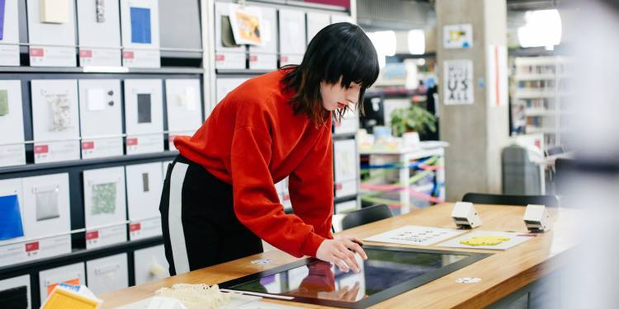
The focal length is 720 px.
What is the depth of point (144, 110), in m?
3.316
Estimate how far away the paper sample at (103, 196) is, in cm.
318.9
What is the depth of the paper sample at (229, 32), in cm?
364.7
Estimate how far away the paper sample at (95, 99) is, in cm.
312.7
